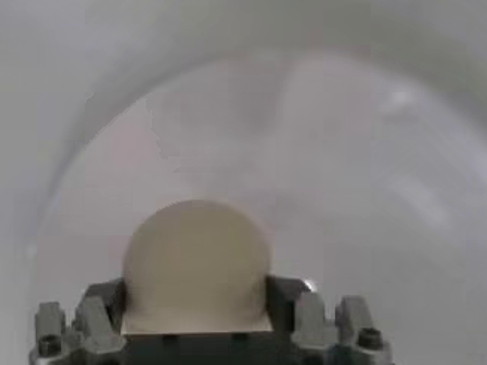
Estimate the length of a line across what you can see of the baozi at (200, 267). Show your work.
True span ≈ 7.0 cm
Edge pixels: (122, 267), (270, 267)
Span in the image = 270 - 122 = 148 px
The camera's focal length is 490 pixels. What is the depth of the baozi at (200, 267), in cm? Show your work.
Distance from the camera = focal length × true span / span in the image = 490 × 7.0 / 148 = 23.2 cm
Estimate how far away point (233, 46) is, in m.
0.316
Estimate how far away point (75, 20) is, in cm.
32.1
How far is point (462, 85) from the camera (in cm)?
31.0
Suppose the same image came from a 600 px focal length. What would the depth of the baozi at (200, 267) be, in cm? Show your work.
Distance from the camera = focal length × true span / span in the image = 600 × 7.0 / 148 = 28.4 cm
